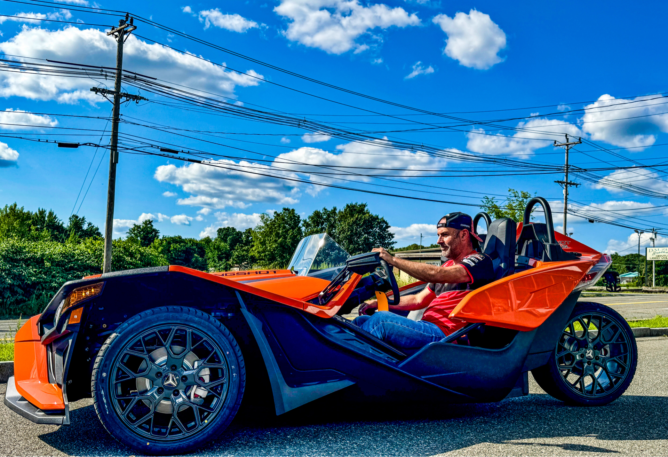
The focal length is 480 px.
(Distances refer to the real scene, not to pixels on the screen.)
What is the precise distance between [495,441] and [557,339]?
1.01 m

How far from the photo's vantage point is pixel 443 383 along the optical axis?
2.89m

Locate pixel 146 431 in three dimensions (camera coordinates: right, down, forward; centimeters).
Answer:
(-93, 101, 240)

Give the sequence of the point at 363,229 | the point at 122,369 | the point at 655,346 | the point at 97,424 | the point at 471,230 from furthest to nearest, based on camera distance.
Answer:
1. the point at 363,229
2. the point at 655,346
3. the point at 471,230
4. the point at 97,424
5. the point at 122,369

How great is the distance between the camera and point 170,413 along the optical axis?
2.48 meters

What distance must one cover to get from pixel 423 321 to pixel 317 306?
2.63 feet

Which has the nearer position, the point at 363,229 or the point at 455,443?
the point at 455,443

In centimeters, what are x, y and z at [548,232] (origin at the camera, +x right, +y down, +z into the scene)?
(163, 3, 365)

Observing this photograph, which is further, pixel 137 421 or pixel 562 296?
pixel 562 296

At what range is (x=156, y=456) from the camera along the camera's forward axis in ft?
7.86

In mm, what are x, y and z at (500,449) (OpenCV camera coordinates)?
(889, 1180, 2576)

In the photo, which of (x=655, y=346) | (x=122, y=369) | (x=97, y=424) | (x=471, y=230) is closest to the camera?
(x=122, y=369)

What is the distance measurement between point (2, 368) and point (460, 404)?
160 inches

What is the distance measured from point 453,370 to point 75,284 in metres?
2.16

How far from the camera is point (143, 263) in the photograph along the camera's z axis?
2305cm

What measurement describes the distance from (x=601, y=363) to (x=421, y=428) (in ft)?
5.15

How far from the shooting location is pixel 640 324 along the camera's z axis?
8.99 meters

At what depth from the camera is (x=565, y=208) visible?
36.7 meters

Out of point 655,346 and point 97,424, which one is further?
point 655,346

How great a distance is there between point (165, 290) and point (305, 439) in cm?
113

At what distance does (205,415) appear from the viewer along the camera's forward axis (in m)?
2.50

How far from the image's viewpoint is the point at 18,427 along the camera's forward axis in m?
2.90

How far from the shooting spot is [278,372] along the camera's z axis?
2.55 metres
